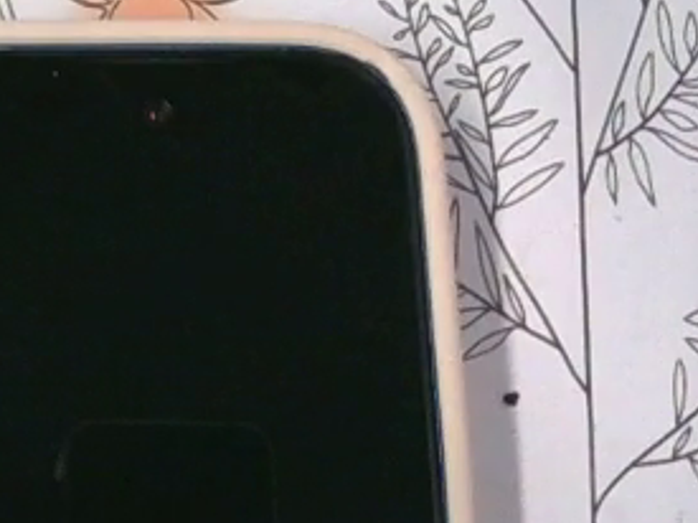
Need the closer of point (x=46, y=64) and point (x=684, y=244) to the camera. point (x=46, y=64)
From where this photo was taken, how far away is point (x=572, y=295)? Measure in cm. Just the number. 13.3
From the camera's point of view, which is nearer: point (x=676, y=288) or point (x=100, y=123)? point (x=100, y=123)
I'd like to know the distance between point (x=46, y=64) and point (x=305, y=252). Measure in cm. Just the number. 3.3
